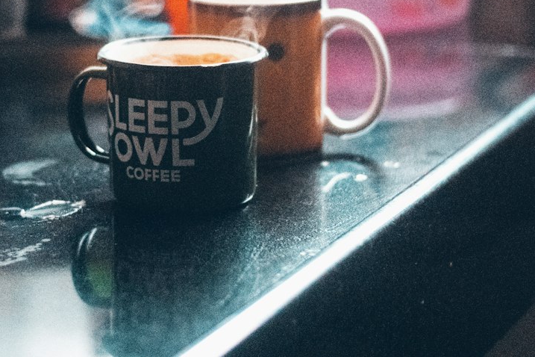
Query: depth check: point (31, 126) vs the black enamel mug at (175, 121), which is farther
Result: point (31, 126)
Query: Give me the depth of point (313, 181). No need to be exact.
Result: 959 mm
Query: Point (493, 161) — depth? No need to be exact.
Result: 1006 mm
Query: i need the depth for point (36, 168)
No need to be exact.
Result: 984 mm
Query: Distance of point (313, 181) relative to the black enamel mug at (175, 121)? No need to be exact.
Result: 103 mm
